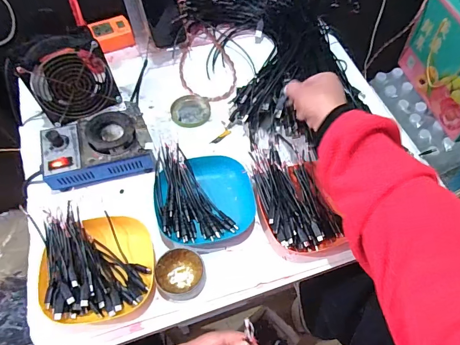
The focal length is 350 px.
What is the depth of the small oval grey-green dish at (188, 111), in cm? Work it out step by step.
Endpoints: (170, 111), (210, 111)
True span ≈ 7.0 cm
Apparent span = 210 − 170 = 40 px
Distance from the camera = focal length × true span / apparent span = 350 × 7.0 / 40 = 61.2 cm
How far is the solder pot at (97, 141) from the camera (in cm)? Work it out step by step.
Endpoints: (41, 162), (151, 137)
True span ≈ 16.9 cm
Apparent span = √((151 − 41)² + (162 − 137)²) = 113 px
Distance from the camera = focal length × true span / apparent span = 350 × 16.9 / 113 = 52.3 cm
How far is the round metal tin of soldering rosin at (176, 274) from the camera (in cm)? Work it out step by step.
Endpoints: (180, 248), (180, 300)
True span ≈ 7.0 cm
Apparent span = 300 − 248 = 52 px
Distance from the camera = focal length × true span / apparent span = 350 × 7.0 / 52 = 47.1 cm
